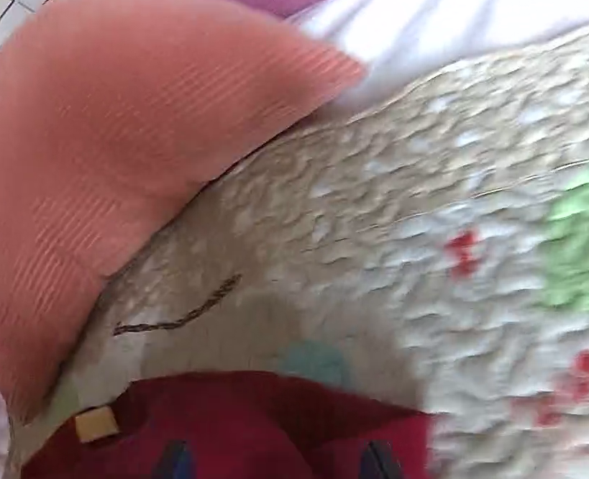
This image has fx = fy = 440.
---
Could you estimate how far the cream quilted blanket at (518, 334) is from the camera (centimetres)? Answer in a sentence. In camera coordinates, the cream quilted blanket at (518, 334) has a depth of 17.7 centimetres.
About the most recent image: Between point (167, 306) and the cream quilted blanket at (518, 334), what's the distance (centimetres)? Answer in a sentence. The direct distance between point (167, 306) and the cream quilted blanket at (518, 334) works out to 23.2 centimetres.
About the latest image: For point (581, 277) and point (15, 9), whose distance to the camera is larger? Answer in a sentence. Between point (581, 277) and point (15, 9), the one lying at greater depth is point (15, 9).
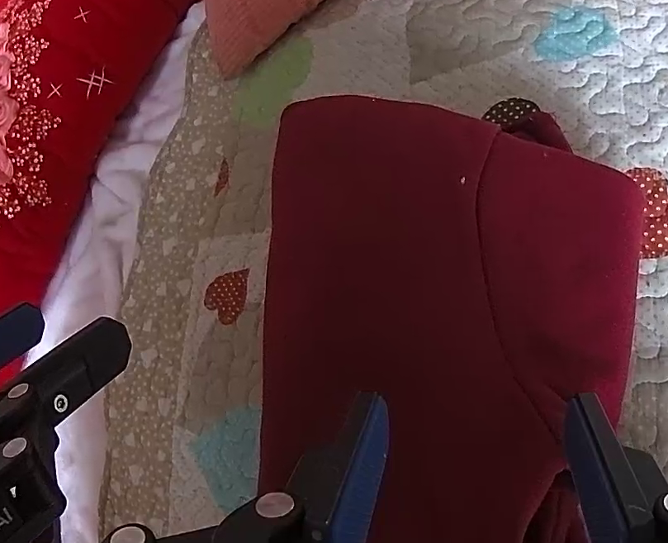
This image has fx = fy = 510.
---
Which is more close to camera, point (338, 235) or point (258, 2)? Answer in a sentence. Comparing point (338, 235) and point (258, 2), the smaller distance from the camera belongs to point (338, 235).
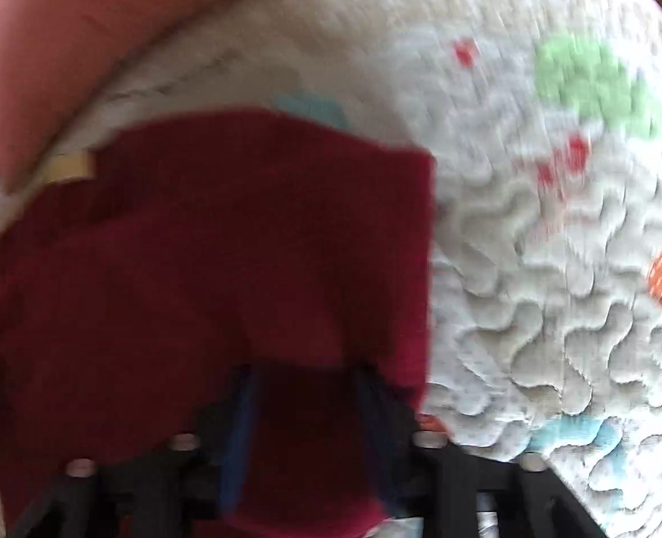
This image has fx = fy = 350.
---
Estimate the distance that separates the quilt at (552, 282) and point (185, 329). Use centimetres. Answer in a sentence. A straight line from the quilt at (552, 282) to point (185, 329) would be 15.4 centimetres long.
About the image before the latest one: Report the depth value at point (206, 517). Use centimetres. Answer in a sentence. The estimated depth of point (206, 517) from the camera is 33.8 centimetres.
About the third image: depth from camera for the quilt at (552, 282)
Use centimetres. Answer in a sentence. Seen from the camera, the quilt at (552, 282) lies at a depth of 12.1 centimetres.
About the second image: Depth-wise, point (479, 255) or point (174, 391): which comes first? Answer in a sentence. Out of point (479, 255) and point (174, 391), closest to the camera is point (479, 255).
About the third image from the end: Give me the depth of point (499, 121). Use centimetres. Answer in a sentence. Point (499, 121) appears at a camera distance of 23.3 centimetres.
